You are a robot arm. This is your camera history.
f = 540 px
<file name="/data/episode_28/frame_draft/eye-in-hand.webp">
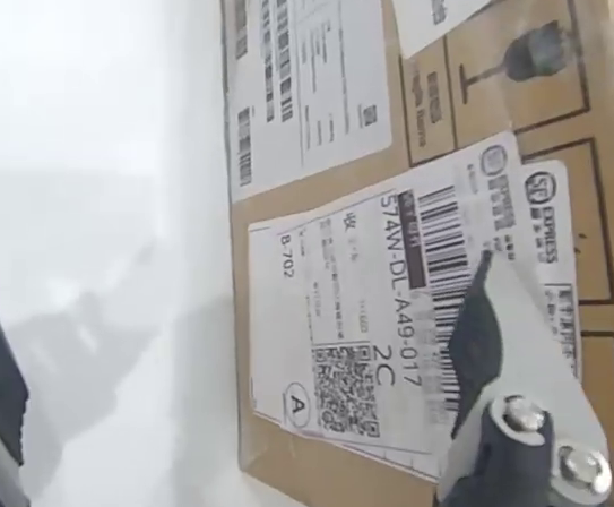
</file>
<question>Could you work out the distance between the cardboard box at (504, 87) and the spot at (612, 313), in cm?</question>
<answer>Roughly 5.3 cm</answer>
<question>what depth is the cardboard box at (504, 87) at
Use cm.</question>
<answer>Roughly 12.7 cm</answer>
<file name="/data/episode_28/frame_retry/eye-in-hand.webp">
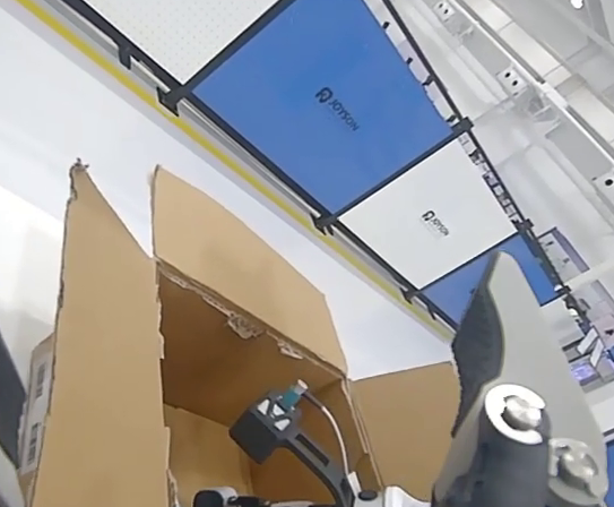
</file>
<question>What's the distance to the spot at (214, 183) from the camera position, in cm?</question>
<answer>Roughly 265.2 cm</answer>
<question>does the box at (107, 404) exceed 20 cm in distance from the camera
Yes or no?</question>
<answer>Yes</answer>
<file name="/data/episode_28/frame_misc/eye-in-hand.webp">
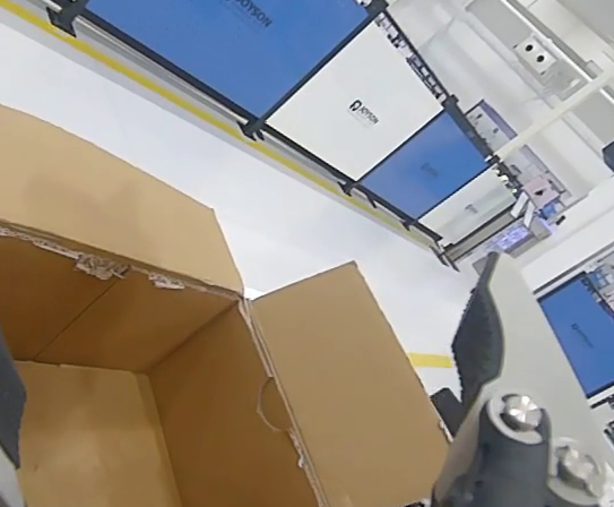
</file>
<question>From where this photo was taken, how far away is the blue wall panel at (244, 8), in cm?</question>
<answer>Roughly 270.9 cm</answer>
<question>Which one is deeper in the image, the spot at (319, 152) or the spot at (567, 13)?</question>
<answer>The spot at (567, 13)</answer>
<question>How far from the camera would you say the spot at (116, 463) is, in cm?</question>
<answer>Roughly 49.4 cm</answer>
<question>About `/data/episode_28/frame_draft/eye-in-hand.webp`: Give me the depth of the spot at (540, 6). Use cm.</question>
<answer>Roughly 12.0 cm</answer>
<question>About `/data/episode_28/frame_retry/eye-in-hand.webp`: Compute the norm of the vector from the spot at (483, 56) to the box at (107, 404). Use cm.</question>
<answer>Roughly 727.9 cm</answer>
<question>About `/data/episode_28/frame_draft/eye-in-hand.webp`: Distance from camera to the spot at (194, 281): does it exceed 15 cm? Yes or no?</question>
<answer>Yes</answer>
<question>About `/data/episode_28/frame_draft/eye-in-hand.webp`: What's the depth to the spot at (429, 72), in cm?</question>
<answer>Roughly 14.4 cm</answer>
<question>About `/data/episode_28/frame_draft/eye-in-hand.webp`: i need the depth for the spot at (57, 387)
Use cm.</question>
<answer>Roughly 18.5 cm</answer>
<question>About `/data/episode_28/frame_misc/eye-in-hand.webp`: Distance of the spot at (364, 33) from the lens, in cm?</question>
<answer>Roughly 325.3 cm</answer>
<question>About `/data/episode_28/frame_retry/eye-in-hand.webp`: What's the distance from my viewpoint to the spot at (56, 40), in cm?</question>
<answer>Roughly 204.3 cm</answer>
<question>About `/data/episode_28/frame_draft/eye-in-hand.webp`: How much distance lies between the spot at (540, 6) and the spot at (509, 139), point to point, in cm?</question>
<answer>Roughly 2.9 cm</answer>
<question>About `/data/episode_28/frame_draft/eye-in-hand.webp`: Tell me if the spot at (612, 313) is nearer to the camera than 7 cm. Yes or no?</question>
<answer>No</answer>
